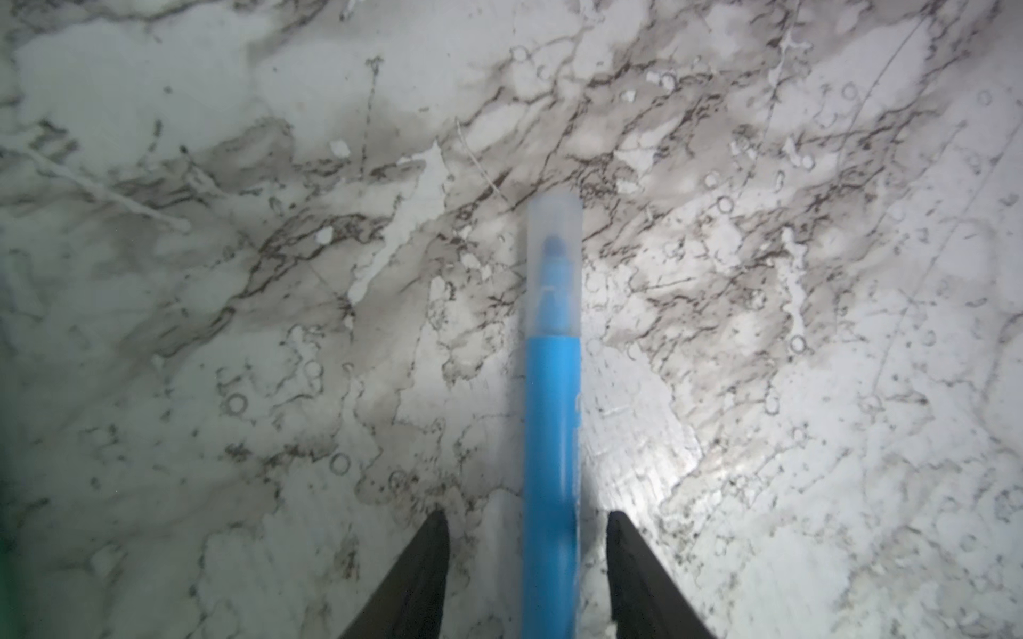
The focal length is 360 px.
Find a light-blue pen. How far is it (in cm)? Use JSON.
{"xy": [549, 376], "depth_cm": 9.1}
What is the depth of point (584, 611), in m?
0.100
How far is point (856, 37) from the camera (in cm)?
12.0
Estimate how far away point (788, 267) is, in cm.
11.3
